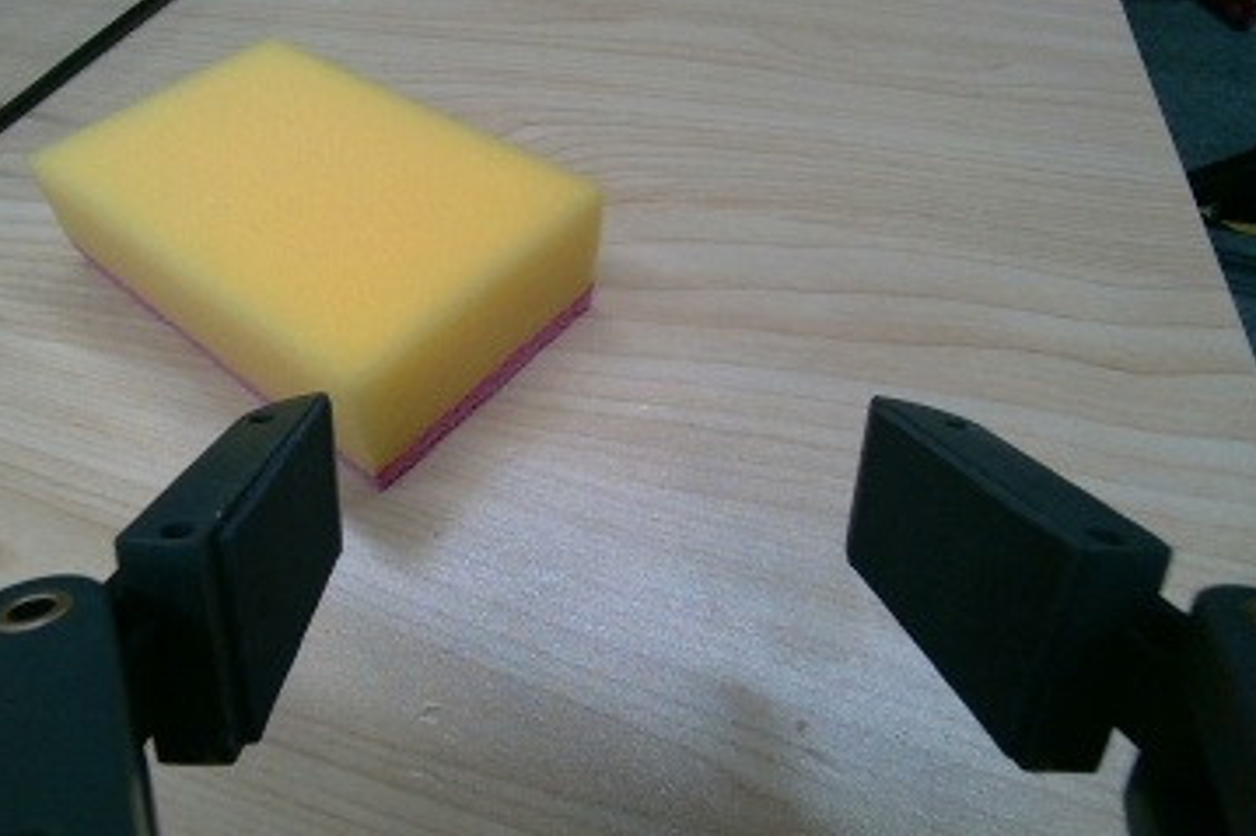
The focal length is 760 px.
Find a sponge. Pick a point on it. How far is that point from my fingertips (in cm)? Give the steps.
Where the fingertips would meet: pixel (590, 460), depth ~ 11.2 cm
Sponge: pixel (358, 246), depth ~ 14.5 cm
Ahead = object depth - fingertip depth = 14.5 - 11.2 = 3.3 cm
Right of the fingertips ~ -4.2 cm
Down from the fingertips ~ -3.9 cm
Straight-line distance = sqrt(ahead**2 + right**2 + down**2) = sqrt(3.3**2 + (-4.2)**2 + (-3.9)**2) = 6.6 cm
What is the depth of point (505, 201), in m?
0.152
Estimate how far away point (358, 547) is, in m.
0.139
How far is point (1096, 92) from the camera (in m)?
0.225
